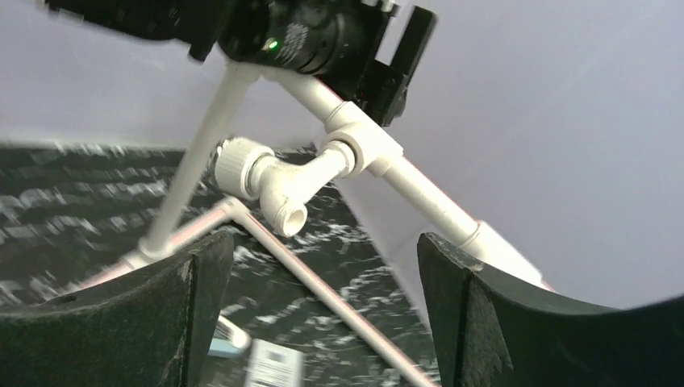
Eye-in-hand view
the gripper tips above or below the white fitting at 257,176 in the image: Below.
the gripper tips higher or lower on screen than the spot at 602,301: Higher.
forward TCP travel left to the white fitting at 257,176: 66 mm.
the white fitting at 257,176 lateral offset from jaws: 44 mm to the left.
